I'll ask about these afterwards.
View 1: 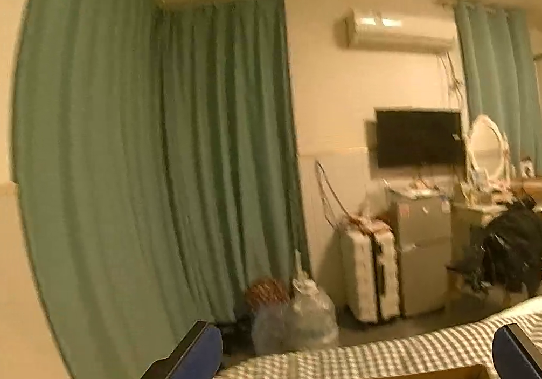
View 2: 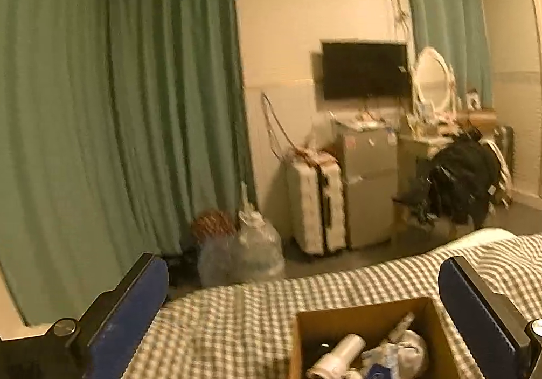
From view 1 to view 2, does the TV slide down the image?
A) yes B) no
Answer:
B
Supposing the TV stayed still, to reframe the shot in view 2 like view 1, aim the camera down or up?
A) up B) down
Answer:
A
